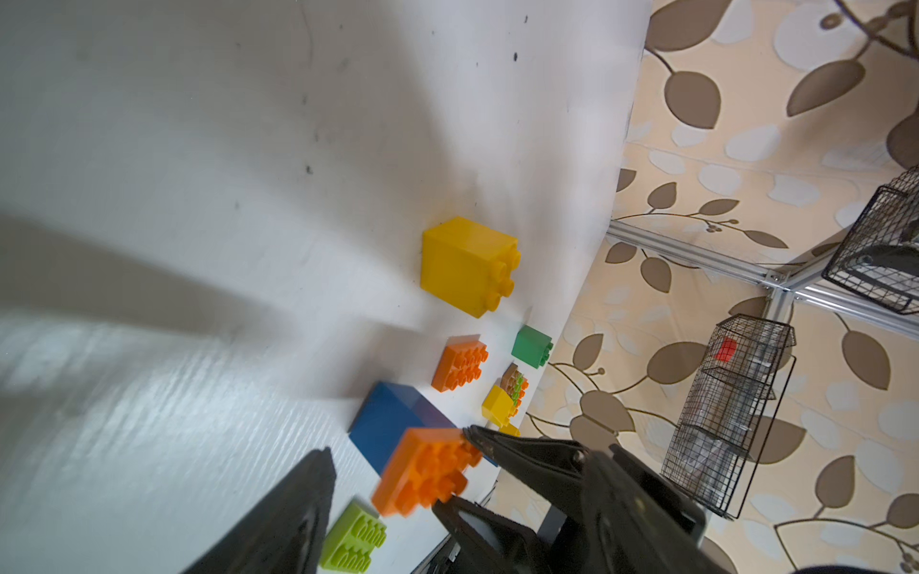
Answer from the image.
**Question:** Looking at the picture, is the yellow brick located at x=470, y=258 down or up from the orange brick located at x=422, y=477? Just say which.
**Answer:** Up

**Question:** Is a gripper opening of 0.067 m too small to fit around the yellow brick located at x=470, y=258? Answer yes or no.
**Answer:** No

**Question:** From the blue brick located at x=397, y=409, which vertical direction in the image leads to the yellow brick located at x=470, y=258? Say up or down.
**Answer:** Up

